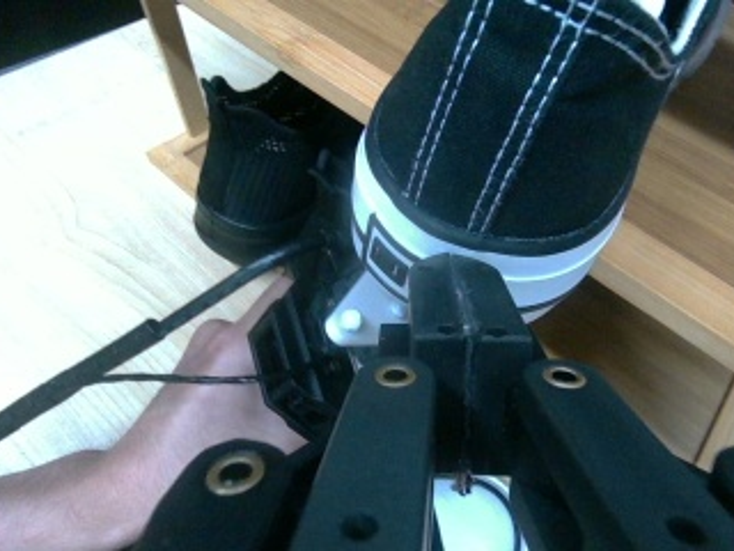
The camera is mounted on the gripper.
Along the camera's viewing axis, the spot at pixel (235, 301) is 13.8 inches out.
Along the camera's viewing axis, the spot at pixel (21, 306) is 13.5 inches out.
Along the camera's viewing axis, the spot at pixel (65, 260) is 14.3 inches out.
Along the camera's viewing axis, the spot at pixel (258, 63) is 19.4 inches out.
Along the camera's viewing axis, the spot at pixel (647, 276) is 5.7 inches out.
Along the camera's viewing axis, the spot at pixel (368, 416) is 2.5 inches out.
The camera is separated from the spot at pixel (730, 115) by 7.7 inches.
The distance of the spot at pixel (730, 115) from the spot at pixel (258, 63) is about 16.4 inches.
